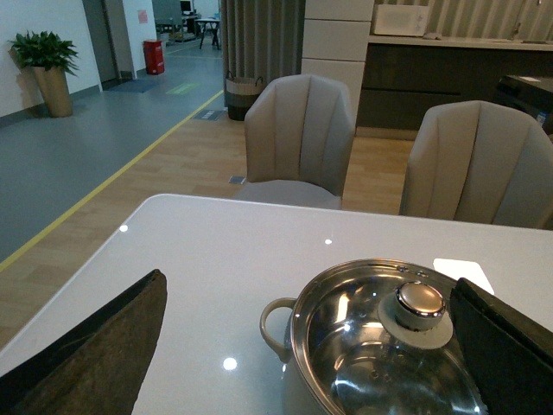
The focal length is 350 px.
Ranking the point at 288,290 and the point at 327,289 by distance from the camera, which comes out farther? point at 288,290
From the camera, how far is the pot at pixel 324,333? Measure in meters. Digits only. 0.415
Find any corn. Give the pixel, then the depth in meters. No corn in this image.
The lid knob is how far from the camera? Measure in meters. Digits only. 0.333
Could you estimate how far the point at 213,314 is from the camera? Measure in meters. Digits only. 0.548
